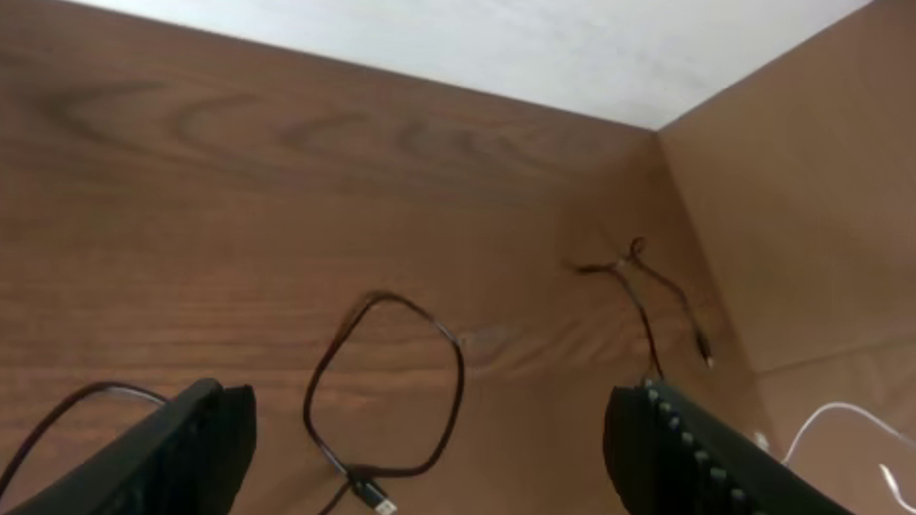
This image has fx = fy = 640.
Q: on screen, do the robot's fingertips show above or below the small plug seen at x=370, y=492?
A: above
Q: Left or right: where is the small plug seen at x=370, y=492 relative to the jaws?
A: left
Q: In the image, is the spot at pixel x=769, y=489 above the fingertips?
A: no
